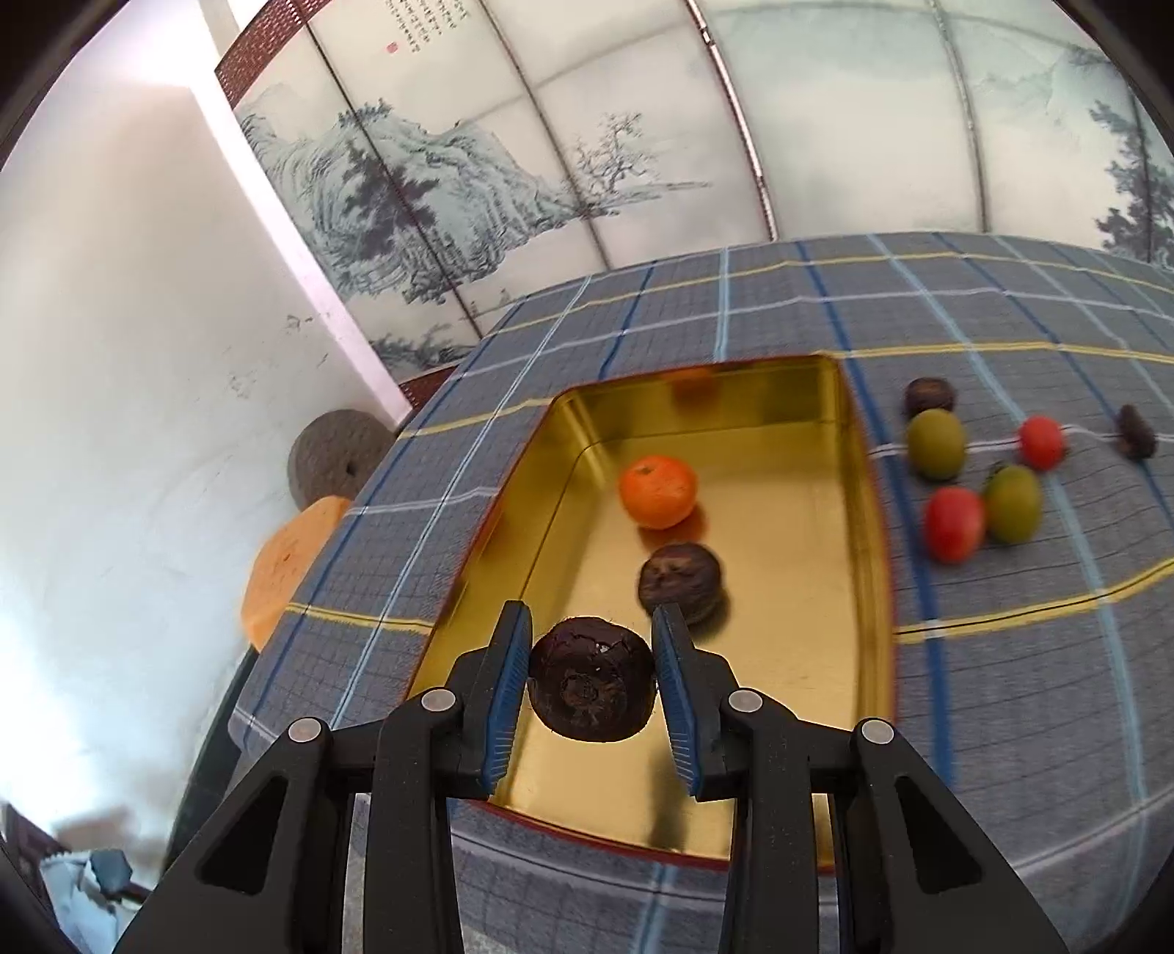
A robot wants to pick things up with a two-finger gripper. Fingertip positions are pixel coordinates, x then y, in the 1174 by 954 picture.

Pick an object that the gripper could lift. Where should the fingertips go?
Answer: [[604, 493], [733, 523]]

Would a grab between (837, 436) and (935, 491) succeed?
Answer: No

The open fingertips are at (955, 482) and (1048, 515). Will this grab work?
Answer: No

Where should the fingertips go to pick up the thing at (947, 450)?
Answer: [[884, 449], [980, 476]]

